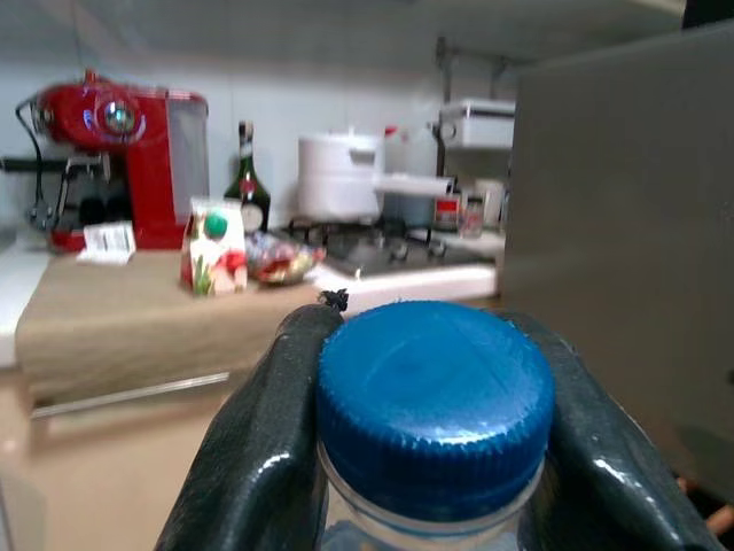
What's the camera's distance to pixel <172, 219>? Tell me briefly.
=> Pixel <172, 219> sits 833 millimeters from the camera.
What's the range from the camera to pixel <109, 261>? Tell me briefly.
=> Along the camera's viewing axis, pixel <109, 261> is 752 millimeters out.
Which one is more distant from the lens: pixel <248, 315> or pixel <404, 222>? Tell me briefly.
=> Depth comparison of pixel <248, 315> and pixel <404, 222>: the farther is pixel <404, 222>.
